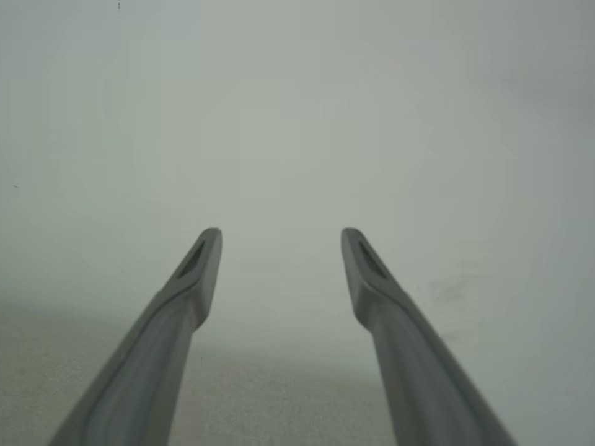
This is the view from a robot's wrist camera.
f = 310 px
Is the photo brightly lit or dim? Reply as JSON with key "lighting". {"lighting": "dim"}
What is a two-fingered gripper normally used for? Grasping and holding objects
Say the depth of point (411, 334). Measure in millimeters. 71
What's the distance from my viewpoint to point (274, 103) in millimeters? 492
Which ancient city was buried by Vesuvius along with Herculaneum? Pompeii
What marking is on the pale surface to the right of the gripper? Faint darker smudges
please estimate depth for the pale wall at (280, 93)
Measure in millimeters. 488
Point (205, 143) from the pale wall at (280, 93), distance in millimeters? 152
